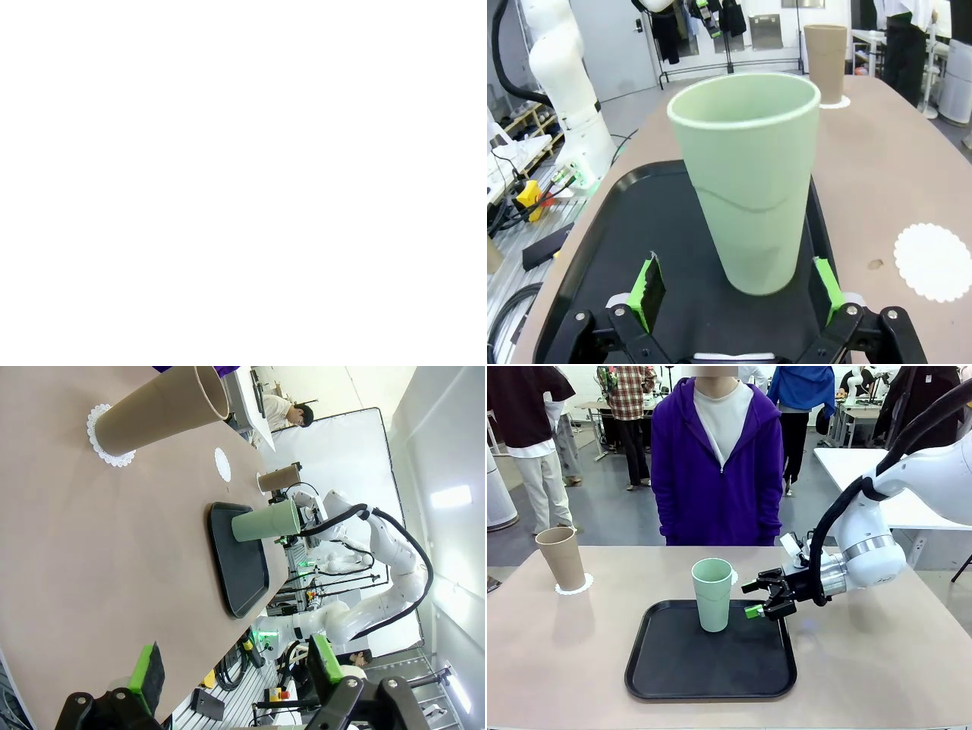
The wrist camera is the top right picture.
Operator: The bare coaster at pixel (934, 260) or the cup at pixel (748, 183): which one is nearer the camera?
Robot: The cup
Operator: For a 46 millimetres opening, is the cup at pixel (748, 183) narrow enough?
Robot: No
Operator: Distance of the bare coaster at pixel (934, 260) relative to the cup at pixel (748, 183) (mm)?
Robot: About 217 millimetres
